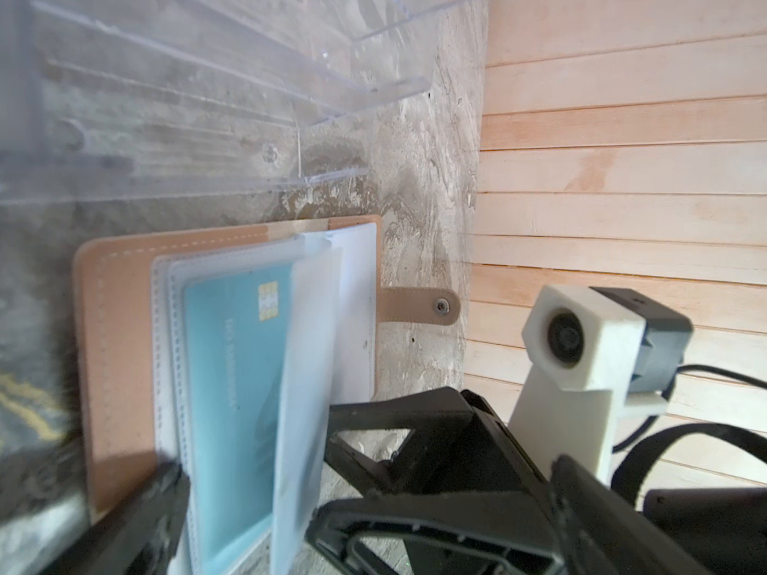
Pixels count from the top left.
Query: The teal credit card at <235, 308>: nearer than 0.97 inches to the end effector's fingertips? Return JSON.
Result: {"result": false}
